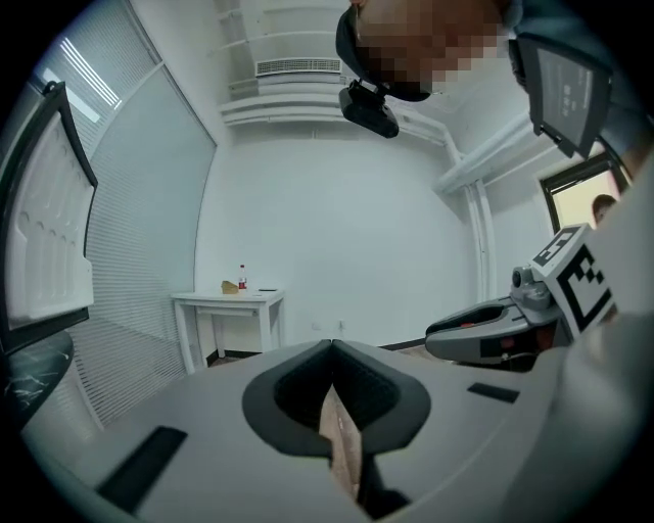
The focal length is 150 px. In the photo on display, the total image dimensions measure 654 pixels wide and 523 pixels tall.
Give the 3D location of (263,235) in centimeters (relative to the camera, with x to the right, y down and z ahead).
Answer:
(-69.0, -29.4, 152.8)

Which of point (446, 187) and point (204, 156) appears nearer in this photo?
point (204, 156)

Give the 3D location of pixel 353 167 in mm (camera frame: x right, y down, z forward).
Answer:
(288, -1166, 1671)

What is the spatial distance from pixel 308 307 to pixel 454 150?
268.0 centimetres

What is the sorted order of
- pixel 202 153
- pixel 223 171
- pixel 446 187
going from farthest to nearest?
1. pixel 446 187
2. pixel 223 171
3. pixel 202 153

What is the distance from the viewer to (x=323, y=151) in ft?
5.442

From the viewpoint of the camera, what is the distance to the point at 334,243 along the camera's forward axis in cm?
159.2

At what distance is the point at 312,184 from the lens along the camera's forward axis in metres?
1.616

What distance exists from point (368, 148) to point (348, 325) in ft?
7.154

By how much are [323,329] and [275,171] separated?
185.7 cm

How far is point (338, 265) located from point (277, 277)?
25.14 inches

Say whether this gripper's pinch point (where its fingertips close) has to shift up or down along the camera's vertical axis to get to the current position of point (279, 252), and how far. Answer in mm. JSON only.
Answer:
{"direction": "up", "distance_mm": 163}

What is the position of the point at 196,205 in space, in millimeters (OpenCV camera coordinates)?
(-1275, -558, 1168)

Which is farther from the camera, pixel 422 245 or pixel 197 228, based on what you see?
pixel 422 245

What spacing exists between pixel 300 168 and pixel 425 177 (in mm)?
1659

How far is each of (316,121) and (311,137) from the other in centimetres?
27.1

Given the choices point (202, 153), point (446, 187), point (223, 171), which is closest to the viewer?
point (202, 153)

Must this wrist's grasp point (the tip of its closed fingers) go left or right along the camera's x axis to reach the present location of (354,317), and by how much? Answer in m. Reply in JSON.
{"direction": "right", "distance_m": 0.254}

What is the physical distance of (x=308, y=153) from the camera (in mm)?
1642

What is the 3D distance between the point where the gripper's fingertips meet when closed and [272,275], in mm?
1519

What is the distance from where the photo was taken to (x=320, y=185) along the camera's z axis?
162.3 centimetres

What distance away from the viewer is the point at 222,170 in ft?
4.819

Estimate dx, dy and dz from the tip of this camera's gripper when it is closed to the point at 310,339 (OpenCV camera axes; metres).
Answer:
(-0.205, 0.741, 1.395)

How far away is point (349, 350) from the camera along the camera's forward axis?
0.302ft

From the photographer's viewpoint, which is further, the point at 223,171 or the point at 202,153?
the point at 223,171

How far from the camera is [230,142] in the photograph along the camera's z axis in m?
1.500

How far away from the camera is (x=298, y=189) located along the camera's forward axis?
62.97 inches
